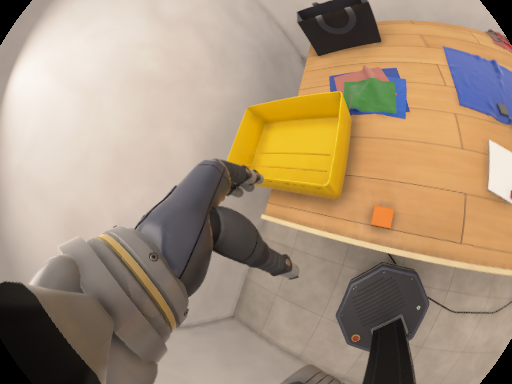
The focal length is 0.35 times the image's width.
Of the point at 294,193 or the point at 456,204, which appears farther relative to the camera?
the point at 294,193

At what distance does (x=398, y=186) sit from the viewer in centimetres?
36.6

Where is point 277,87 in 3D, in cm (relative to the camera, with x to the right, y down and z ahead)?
(19.5, -95.0, 141.6)

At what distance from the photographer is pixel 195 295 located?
1.079 m

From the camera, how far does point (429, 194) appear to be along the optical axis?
0.990 feet

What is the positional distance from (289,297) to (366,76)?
1.418 m

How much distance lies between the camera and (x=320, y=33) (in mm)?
541

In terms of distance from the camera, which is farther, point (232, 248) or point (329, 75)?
point (329, 75)

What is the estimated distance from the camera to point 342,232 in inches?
17.18

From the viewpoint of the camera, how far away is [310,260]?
3.823ft

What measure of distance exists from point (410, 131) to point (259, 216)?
1.256 m

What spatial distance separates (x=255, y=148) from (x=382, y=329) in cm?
105.4

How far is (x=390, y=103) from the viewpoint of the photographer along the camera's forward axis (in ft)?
1.355

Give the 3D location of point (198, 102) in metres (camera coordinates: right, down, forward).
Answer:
(-0.337, -0.525, 0.915)

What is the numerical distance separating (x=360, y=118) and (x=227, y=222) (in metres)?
0.586

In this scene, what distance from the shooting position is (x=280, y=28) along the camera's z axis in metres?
1.305

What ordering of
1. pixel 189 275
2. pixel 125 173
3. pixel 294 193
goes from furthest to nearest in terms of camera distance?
1. pixel 125 173
2. pixel 294 193
3. pixel 189 275

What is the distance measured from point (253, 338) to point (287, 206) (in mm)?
1297

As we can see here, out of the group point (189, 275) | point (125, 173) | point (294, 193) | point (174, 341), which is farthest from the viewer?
point (174, 341)

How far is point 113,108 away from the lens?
0.577 metres

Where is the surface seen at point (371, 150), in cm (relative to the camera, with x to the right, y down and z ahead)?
(34.1, -12.2, 43.8)

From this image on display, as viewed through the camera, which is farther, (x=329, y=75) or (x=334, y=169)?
(x=329, y=75)

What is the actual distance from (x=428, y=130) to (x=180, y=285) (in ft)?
2.092
